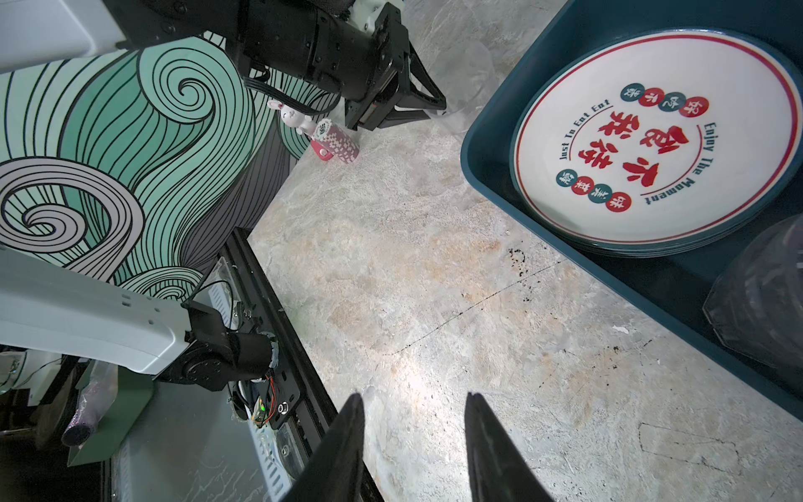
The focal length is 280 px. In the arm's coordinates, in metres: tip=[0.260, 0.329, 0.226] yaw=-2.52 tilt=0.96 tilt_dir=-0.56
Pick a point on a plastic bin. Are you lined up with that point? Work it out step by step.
Plastic bin: pixel (589, 23)
Going straight down, the gripper lands at: (520, 383)
Error right in the image ~ 0.127 m
Error up in the image ~ 0.321 m
Image right, in the arm's axes = (cos(yaw), sin(yaw)) = (cos(-2.52), sin(-2.52)) = (-0.813, -0.582)
Image up, in the arm's axes = (-sin(yaw), cos(yaw)) = (0.582, -0.813)
Move = error right * image right + error up * image up = 0.127 * (-0.813, -0.582) + 0.321 * (0.582, -0.813) = (0.084, -0.335) m
Goal = tip + move = (0.260, 0.329) + (0.084, -0.335) = (0.344, -0.006) m
Distance to move = sqrt(0.084**2 + (-0.335)**2) = 0.345 m
Lined up (within 0.02 m)? 0.345 >= 0.02, so no
